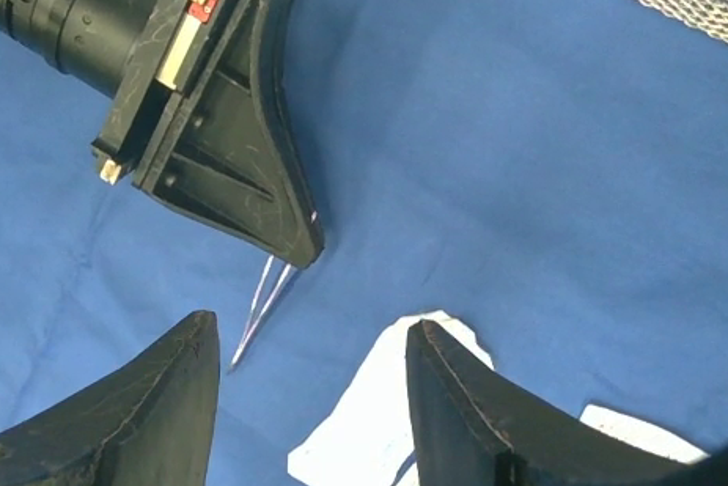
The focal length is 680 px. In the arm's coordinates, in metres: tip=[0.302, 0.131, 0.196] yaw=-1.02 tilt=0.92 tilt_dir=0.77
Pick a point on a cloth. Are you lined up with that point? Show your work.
Cloth: at (705, 246)
Going straight down, the gripper lands at: (420, 293)
Error right in the picture ≈ 0.121 m
Error up in the picture ≈ 0.021 m
Picture right, in the arm's axes = (cos(yaw), sin(yaw)) = (cos(-1.02), sin(-1.02)) = (0.523, -0.852)
Picture up, in the arm's axes = (-sin(yaw), cos(yaw)) = (0.852, 0.523)
Move = error right × picture right + error up × picture up = 0.121 × (0.523, -0.852) + 0.021 × (0.852, 0.523) = (0.081, -0.092) m
Target = tip + move = (0.302, 0.131) + (0.081, -0.092) = (0.383, 0.039) m
Length of the move = √(0.081² + (-0.092)²) = 0.123 m
Lined up (within 0.02 m)? 0.123 ≥ 0.02, so no
